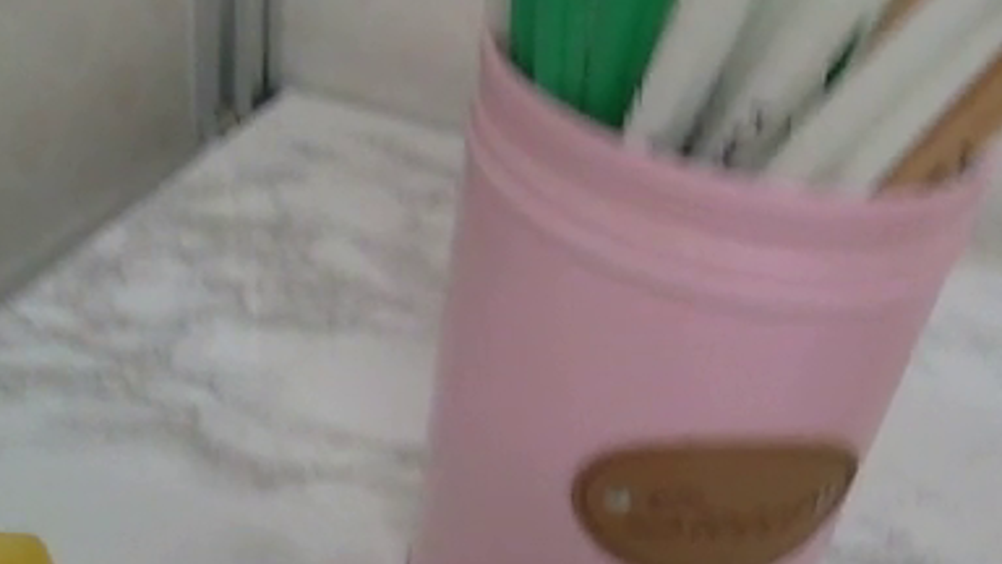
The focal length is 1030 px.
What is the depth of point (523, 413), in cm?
19.8
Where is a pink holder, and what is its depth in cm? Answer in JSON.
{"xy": [674, 466], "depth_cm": 19.1}
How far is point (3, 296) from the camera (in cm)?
38.5
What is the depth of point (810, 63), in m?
0.15
